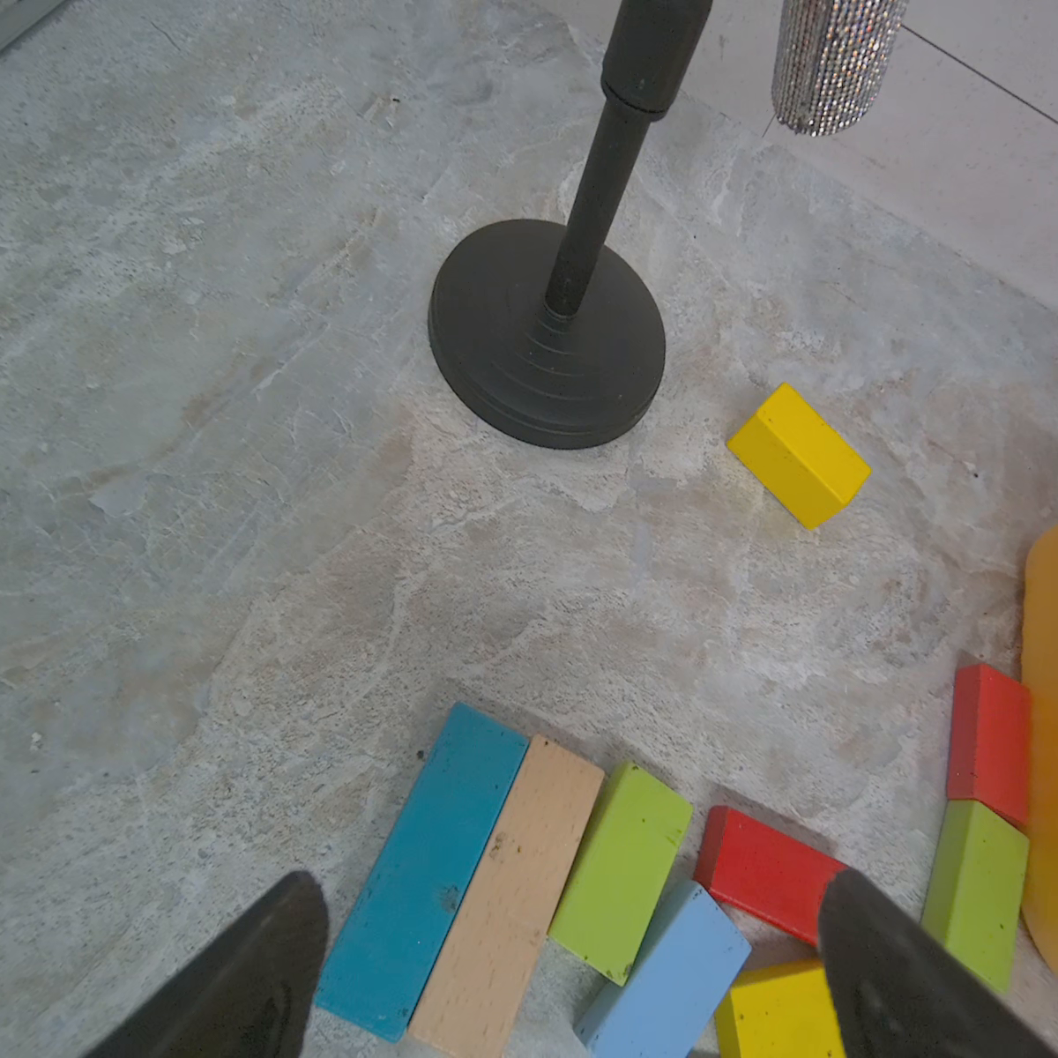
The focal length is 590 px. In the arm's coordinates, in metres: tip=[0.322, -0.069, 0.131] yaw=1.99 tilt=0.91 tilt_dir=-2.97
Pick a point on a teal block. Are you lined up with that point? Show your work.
Teal block: pixel (397, 927)
Going straight down, the gripper lands at: (479, 855)
Offset right in the image ≈ -0.023 m
Offset up in the image ≈ -0.018 m
Image right, in the arm's axes = (cos(yaw), sin(yaw)) = (cos(1.99), sin(1.99)) = (-0.407, 0.913)
Image up, in the arm's axes = (-sin(yaw), cos(yaw)) = (-0.913, -0.407)
Move = offset right * image right + offset up * image up = -0.023 * (-0.407, 0.913) + (-0.018) * (-0.913, -0.407) = (0.026, -0.014) m
Goal = tip + move = (0.322, -0.069) + (0.026, -0.014) = (0.348, -0.083) m
Distance to move = sqrt(0.026^2 + (-0.014)^2) = 0.030 m
Lined up (within 0.02 m)? 0.030 >= 0.02, so no
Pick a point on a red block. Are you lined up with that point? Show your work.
Red block: pixel (761, 872)
Going straight down, the gripper lands at: (479, 855)
Offset right in the image ≈ 0.100 m
Offset up in the image ≈ -0.007 m
Image right, in the arm's axes = (cos(yaw), sin(yaw)) = (cos(1.99), sin(1.99)) = (-0.407, 0.913)
Image up, in the arm's axes = (-sin(yaw), cos(yaw)) = (-0.913, -0.407)
Move = offset right * image right + offset up * image up = 0.100 * (-0.407, 0.913) + (-0.007) * (-0.913, -0.407) = (-0.034, 0.094) m
Goal = tip + move = (0.322, -0.069) + (-0.034, 0.094) = (0.288, 0.025) m
Distance to move = sqrt((-0.034)^2 + 0.094^2) = 0.100 m
Lined up (within 0.02 m)? 0.100 >= 0.02, so no
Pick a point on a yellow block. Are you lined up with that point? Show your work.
Yellow block: pixel (790, 446)
Going straight down, the gripper lands at: (479, 855)
Offset right in the image ≈ 0.126 m
Offset up in the image ≈ 0.151 m
Image right, in the arm's axes = (cos(yaw), sin(yaw)) = (cos(1.99), sin(1.99)) = (-0.407, 0.913)
Image up, in the arm's axes = (-sin(yaw), cos(yaw)) = (-0.913, -0.407)
Move = offset right * image right + offset up * image up = 0.126 * (-0.407, 0.913) + 0.151 * (-0.913, -0.407) = (-0.189, 0.054) m
Goal = tip + move = (0.322, -0.069) + (-0.189, 0.054) = (0.133, -0.015) m
Distance to move = sqrt((-0.189)^2 + 0.054^2) = 0.197 m
Lined up (within 0.02 m)? 0.197 >= 0.02, so no
